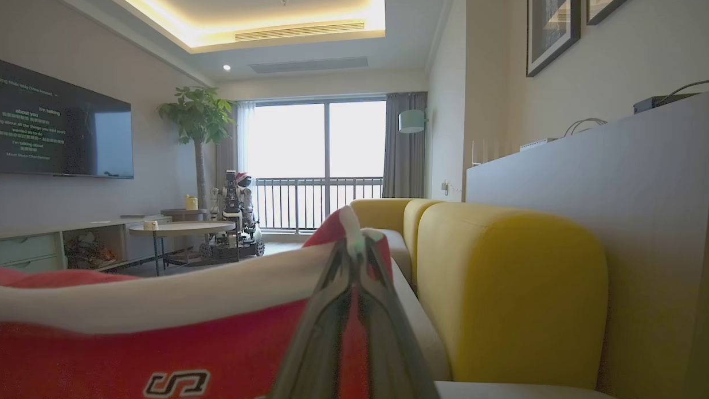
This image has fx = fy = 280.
**Question:** Find the depth of the spot at (620, 242).
A) 0.57 m
B) 3.61 m
C) 1.96 m
D) 1.06 m
**Answer:** A)

**Question:** Is the spot at (48, 11) nearer to the point the photo was taken from than the spot at (333, 204)?
A) No
B) Yes
**Answer:** B)

**Question:** So how far is the spot at (194, 141) from the spot at (48, 11)?
A) 0.88 m
B) 1.63 m
**Answer:** B)

**Question:** Depth of the spot at (109, 266) from the viewer?
A) 1.32 m
B) 2.14 m
**Answer:** B)

